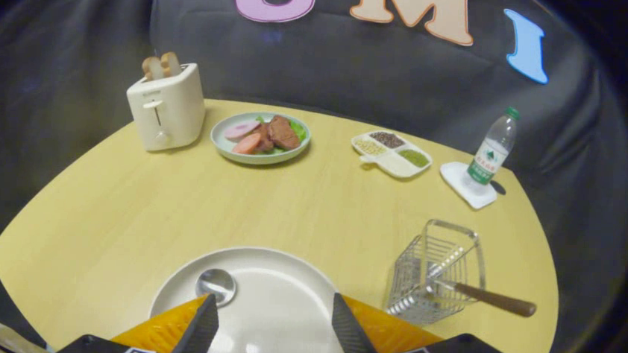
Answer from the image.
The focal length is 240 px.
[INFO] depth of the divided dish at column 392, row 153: 503 mm.
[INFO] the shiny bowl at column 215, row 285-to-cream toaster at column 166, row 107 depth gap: 162 mm.
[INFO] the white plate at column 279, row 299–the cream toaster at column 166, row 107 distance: 417 mm.
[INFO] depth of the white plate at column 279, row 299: 229 mm.
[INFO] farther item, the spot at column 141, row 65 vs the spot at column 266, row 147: The spot at column 141, row 65.
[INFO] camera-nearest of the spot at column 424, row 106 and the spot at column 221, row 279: The spot at column 221, row 279.
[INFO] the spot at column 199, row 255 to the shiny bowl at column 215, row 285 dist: 65 mm.
